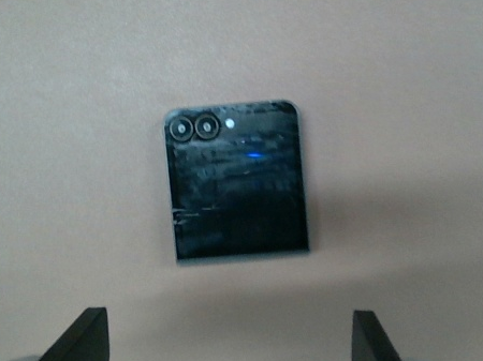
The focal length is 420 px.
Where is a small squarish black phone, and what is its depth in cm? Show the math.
Location: (238, 180)
Edges: (229, 105), (242, 259)
Size in pixels = √((242 - 229)² + (259 - 105)²) = 155 px
Real size ≈ 8.3 cm
Distance = focal length × real size / size in pixels = 420 × 8.3 / 155 = 22.5 cm
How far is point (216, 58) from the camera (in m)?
0.23
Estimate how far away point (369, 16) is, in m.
0.23
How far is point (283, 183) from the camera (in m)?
0.22
